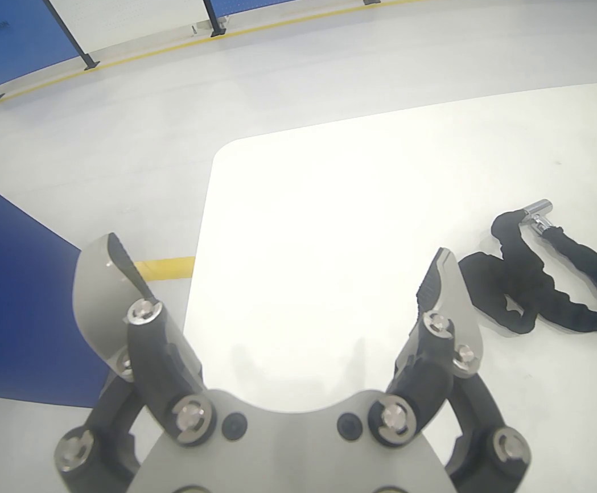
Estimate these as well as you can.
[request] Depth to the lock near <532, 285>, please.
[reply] around 25.5 centimetres
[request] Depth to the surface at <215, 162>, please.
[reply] around 48.1 centimetres
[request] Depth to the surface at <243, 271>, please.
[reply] around 35.8 centimetres
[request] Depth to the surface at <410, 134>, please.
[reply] around 43.8 centimetres
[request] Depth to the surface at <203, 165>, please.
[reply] around 143.8 centimetres
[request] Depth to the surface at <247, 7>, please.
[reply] around 229.4 centimetres
